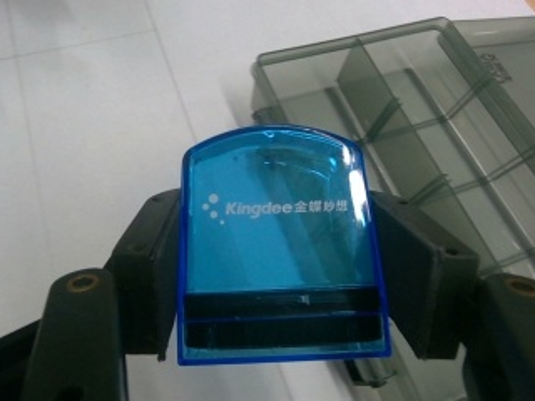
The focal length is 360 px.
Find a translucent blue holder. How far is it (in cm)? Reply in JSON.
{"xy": [283, 289], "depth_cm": 7.5}
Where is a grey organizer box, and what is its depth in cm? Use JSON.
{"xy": [462, 97], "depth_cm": 22.9}
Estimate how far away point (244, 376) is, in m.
0.172
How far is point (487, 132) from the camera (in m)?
0.228
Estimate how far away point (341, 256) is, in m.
0.078
